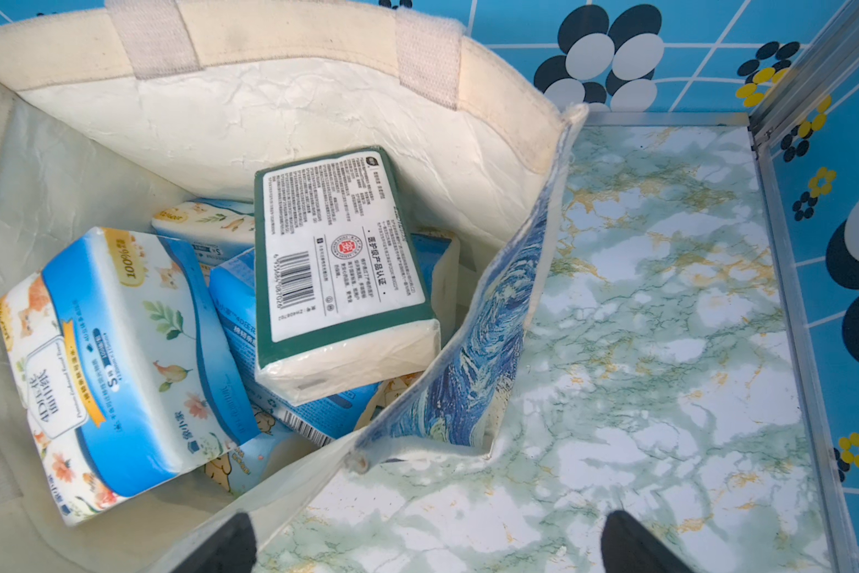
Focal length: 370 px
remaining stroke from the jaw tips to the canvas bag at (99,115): 19.7 centimeters
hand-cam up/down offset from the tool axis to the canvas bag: up: 9.3 centimeters
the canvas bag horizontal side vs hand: left
